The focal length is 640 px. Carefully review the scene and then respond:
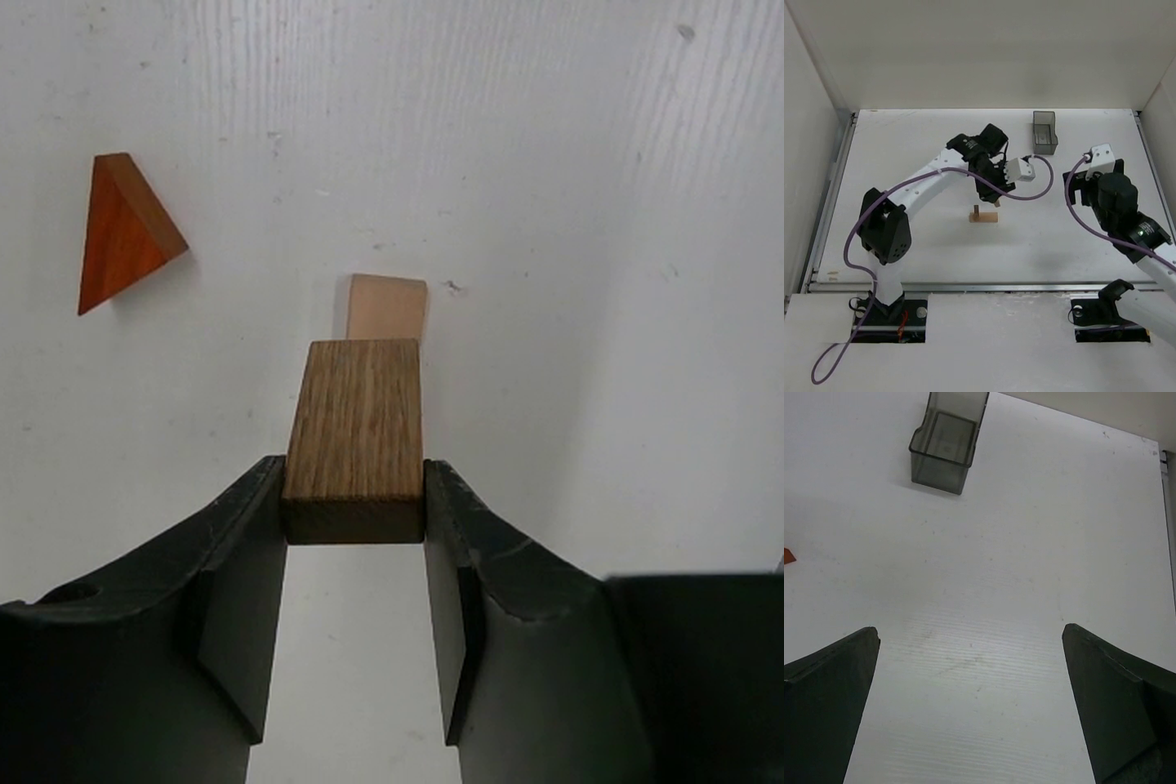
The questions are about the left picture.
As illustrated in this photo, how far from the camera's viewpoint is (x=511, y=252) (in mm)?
256

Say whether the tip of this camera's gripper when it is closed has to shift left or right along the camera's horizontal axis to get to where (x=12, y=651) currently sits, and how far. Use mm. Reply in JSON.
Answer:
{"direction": "left", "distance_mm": 17}

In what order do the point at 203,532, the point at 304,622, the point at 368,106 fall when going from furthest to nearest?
the point at 304,622, the point at 368,106, the point at 203,532

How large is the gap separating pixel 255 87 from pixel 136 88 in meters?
0.044

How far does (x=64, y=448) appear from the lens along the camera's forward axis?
287 mm

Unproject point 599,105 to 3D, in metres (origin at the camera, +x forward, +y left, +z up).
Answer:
(0.235, -0.076, 0.105)

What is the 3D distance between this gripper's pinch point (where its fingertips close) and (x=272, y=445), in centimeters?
14.6

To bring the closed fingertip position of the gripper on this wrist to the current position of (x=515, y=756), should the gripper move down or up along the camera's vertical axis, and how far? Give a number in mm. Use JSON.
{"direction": "down", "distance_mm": 18}

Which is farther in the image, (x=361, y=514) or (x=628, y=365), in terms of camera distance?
(x=628, y=365)

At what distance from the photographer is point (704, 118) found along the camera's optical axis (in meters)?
0.237

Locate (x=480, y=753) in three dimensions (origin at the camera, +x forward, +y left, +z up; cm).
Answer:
(7.7, -1.1, -4.4)

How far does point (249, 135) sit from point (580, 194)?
0.419ft

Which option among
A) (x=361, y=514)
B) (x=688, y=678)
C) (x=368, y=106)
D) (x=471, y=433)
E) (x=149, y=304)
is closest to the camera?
(x=688, y=678)

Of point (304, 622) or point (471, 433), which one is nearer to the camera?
point (471, 433)

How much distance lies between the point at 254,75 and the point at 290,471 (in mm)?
164

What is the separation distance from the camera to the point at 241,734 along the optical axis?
95mm

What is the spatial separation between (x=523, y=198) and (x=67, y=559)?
27.2cm

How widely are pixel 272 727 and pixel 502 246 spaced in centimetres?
29.2

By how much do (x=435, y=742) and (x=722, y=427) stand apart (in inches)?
9.27

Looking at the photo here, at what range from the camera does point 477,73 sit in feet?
0.756

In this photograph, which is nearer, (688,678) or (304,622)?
(688,678)

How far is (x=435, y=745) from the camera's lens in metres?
0.364

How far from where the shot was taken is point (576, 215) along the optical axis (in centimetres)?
25.0

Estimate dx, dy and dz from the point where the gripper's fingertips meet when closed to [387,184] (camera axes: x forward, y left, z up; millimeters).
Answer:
(96, -7, 98)

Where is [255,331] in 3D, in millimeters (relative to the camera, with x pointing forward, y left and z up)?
(267, 57, 25)

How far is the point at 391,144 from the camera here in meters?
0.239

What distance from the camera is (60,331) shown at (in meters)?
0.266
